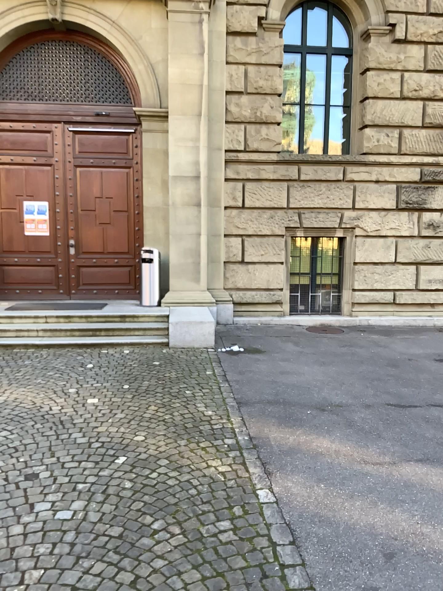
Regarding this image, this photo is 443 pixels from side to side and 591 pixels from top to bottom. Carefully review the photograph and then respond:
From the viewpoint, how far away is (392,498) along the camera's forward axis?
314 cm

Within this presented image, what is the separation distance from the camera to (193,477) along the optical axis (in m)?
3.40

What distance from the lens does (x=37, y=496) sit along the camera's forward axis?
3143 millimetres

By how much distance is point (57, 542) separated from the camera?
270 centimetres

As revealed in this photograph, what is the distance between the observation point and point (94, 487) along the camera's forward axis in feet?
10.7

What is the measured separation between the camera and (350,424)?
14.3ft

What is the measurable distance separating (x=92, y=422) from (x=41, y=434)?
0.44 metres

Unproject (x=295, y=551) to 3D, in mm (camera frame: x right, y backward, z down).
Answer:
(398, -2615, 1399)

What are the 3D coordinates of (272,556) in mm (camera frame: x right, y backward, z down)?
(271, -2578, 1403)

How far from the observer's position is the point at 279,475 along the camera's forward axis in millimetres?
3426

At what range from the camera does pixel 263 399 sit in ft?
16.3

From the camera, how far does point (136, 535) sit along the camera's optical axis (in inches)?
108

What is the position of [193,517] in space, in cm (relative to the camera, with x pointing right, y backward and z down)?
(-16, -293, 136)

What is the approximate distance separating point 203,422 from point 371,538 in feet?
6.36

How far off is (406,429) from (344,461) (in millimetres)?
917
